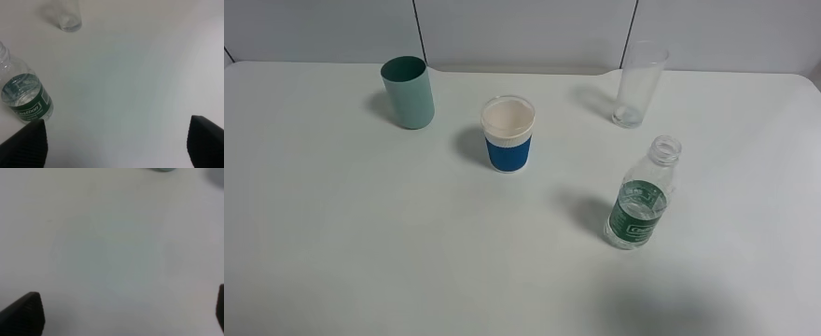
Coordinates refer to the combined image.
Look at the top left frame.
Q: I want to know how far point <137, 87> is from the bottle near <26, 94>. In cm, please.
A: 19.8
Q: I want to know how far point <139, 73> is from point <49, 54>. In cm, please.
A: 19.6
Q: I want to know how far point <132, 133> is from point <64, 20>. In cm, please.
A: 29.2
